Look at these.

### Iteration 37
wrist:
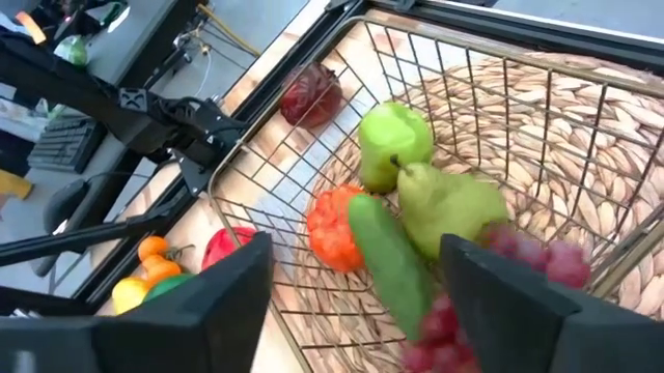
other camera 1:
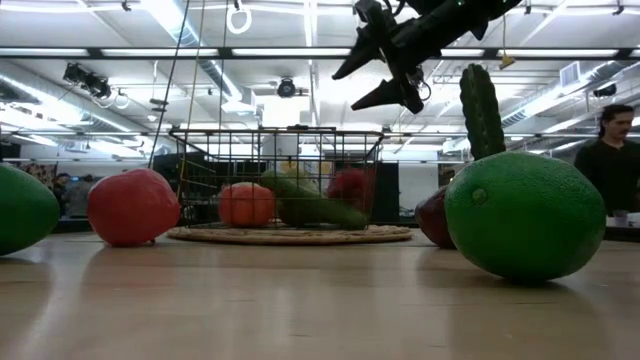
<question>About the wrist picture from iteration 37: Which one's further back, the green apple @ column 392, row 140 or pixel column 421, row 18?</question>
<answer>pixel column 421, row 18</answer>

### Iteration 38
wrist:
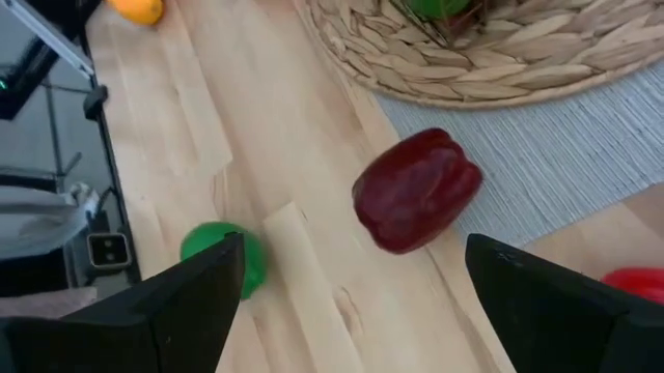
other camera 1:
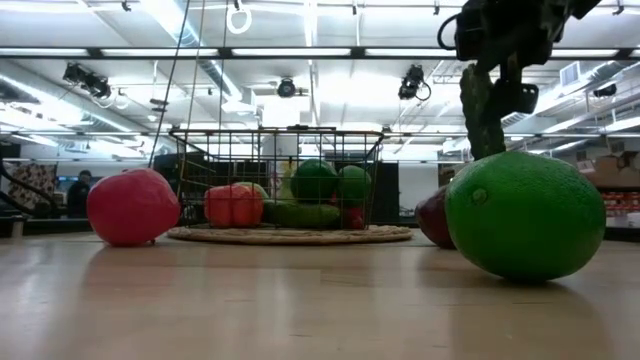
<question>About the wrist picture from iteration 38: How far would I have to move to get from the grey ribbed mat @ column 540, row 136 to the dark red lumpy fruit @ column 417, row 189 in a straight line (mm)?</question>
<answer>99</answer>
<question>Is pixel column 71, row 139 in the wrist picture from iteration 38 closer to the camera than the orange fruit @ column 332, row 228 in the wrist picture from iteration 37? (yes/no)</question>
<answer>no</answer>
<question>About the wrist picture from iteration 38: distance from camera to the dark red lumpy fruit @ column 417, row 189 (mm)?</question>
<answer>205</answer>
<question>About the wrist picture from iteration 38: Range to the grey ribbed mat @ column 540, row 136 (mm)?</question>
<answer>227</answer>
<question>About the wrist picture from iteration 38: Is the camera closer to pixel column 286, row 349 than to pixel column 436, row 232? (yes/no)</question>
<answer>no</answer>
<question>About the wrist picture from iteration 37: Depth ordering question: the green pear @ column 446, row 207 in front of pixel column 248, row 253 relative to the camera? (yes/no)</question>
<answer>no</answer>
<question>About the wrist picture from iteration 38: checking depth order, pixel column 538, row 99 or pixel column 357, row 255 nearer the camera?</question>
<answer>pixel column 538, row 99</answer>
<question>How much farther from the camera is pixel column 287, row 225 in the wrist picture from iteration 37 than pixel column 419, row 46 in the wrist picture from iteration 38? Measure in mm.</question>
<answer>168</answer>
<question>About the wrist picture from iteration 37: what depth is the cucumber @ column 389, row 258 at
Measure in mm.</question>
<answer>252</answer>
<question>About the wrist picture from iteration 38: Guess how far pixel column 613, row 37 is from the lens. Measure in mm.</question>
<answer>204</answer>
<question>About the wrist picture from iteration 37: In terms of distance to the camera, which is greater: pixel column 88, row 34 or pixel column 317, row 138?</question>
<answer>pixel column 88, row 34</answer>
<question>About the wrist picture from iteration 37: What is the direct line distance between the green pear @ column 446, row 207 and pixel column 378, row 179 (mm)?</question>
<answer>104</answer>
